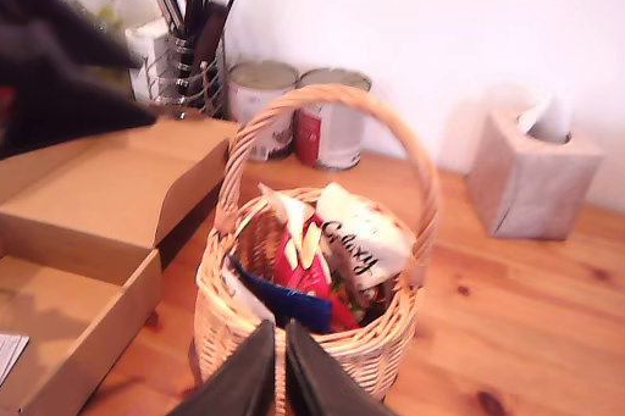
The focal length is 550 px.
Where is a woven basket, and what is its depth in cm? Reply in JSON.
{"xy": [369, 351], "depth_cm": 39.2}
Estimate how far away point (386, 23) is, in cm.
76.1
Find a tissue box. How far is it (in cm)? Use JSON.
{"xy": [529, 182], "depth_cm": 65.9}
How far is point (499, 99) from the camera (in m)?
0.757
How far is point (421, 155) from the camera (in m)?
0.389
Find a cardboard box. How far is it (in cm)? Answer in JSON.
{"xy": [55, 266], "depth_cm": 62.4}
